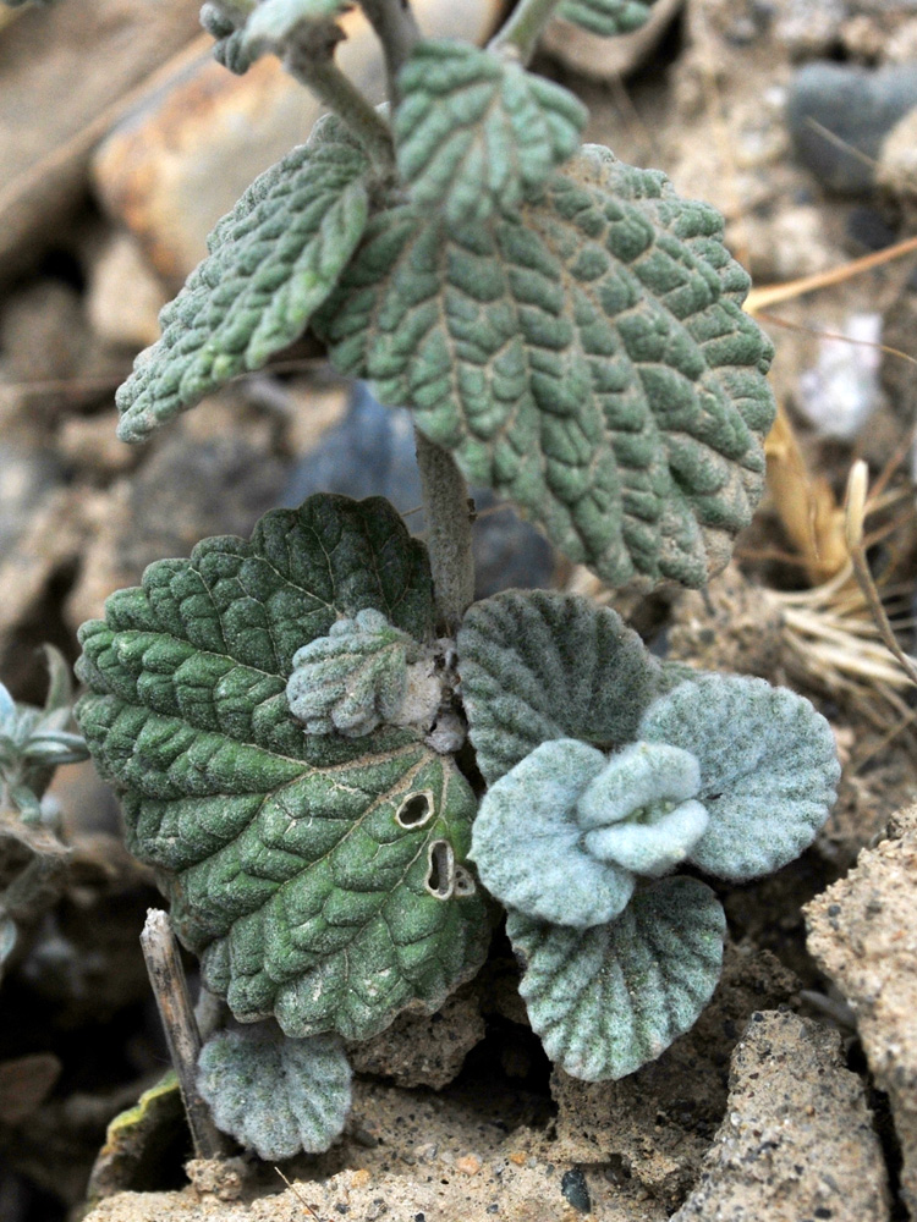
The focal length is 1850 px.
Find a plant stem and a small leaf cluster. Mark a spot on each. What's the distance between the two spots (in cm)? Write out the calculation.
Plant stem: pixel (180, 1028), depth ≈ 13.7 cm
Small leaf cluster: pixel (624, 816), depth ≈ 12.1 cm
Gap across the image ≈ 3.6 cm
Depth gap = 13.7 - 12.1 = 1.6 cm
Total distance = √(gap across the image² + depth gap²) = √(3.6² + 1.6²) = 3.9 cm
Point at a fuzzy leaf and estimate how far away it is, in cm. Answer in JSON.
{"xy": [275, 788], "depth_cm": 12.9}
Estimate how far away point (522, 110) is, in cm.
10.7
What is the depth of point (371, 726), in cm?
12.8
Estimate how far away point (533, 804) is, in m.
0.122
